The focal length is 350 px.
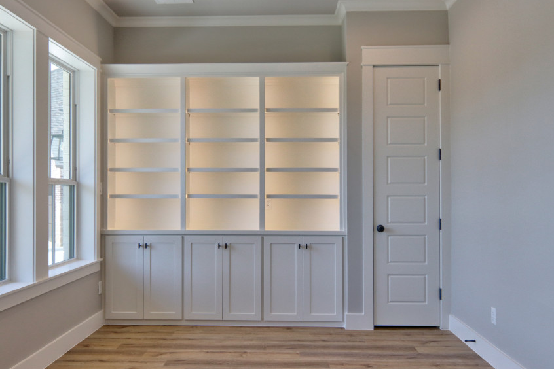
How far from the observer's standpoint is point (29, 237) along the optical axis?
7.77ft

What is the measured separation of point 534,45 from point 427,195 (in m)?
1.43

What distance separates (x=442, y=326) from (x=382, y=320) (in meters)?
0.54

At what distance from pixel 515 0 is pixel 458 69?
782mm

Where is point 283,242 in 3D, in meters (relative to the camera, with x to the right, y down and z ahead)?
(0.06, 0.54, 3.30)

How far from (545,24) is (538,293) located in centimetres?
158

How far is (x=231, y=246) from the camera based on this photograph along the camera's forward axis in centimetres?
331

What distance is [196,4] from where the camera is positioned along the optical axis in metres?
3.32

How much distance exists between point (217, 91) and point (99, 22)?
124cm

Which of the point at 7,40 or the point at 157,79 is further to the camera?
the point at 157,79

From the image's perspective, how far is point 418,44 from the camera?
327cm

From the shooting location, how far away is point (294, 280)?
3.29 m

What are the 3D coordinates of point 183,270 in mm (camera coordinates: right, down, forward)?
(-886, 811, 3312)

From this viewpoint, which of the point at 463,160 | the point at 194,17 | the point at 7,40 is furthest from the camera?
the point at 194,17

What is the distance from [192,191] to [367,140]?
5.93 ft

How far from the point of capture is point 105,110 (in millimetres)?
3375

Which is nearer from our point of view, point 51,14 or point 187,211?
point 51,14

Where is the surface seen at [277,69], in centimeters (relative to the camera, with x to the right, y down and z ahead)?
(1, -109, 336)

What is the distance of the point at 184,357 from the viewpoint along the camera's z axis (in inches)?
105

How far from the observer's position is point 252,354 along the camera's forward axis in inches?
107

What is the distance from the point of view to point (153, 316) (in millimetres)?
3311

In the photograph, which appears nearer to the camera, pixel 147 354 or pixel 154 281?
pixel 147 354

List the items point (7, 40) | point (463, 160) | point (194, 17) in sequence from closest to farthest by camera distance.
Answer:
point (7, 40) → point (463, 160) → point (194, 17)
